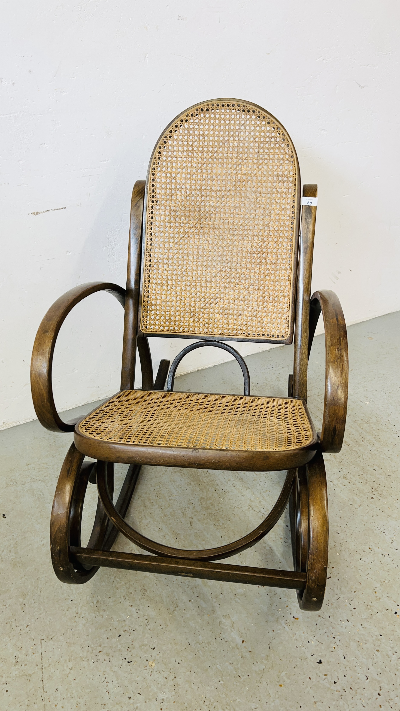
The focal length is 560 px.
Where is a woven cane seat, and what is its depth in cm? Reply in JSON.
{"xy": [201, 422], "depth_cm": 106.7}
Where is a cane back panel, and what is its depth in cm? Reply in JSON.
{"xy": [221, 227], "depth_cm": 133.8}
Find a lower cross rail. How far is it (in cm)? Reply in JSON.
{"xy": [190, 567], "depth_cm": 100.5}
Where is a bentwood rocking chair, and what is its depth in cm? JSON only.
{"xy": [209, 298], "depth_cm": 134.6}
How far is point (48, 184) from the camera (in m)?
1.58
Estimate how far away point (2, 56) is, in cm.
141.5
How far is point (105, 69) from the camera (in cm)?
154.8
